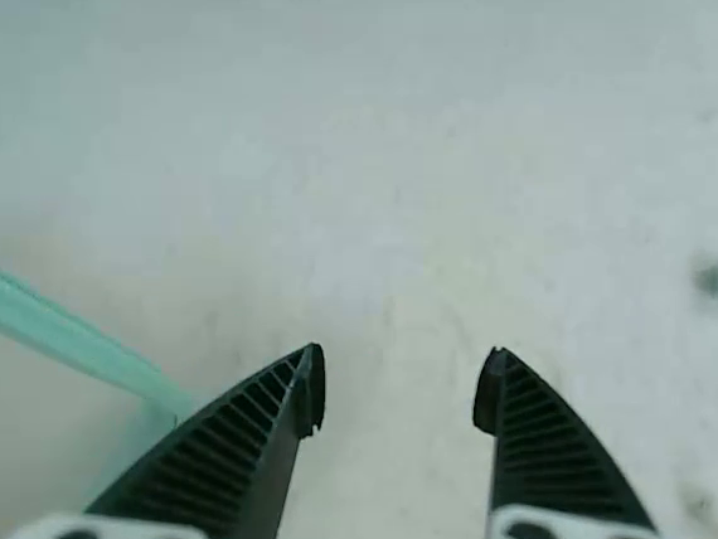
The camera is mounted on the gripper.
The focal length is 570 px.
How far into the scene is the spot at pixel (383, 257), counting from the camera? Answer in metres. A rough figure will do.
0.27 m.
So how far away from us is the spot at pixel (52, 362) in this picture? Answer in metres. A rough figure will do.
0.28 m.
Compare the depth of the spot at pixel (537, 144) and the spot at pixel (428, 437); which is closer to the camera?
The spot at pixel (428, 437).
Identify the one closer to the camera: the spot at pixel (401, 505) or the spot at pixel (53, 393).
The spot at pixel (401, 505).
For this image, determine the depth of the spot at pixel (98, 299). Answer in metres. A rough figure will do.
0.29 m.
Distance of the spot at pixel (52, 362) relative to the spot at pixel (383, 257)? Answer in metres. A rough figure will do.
0.17 m.
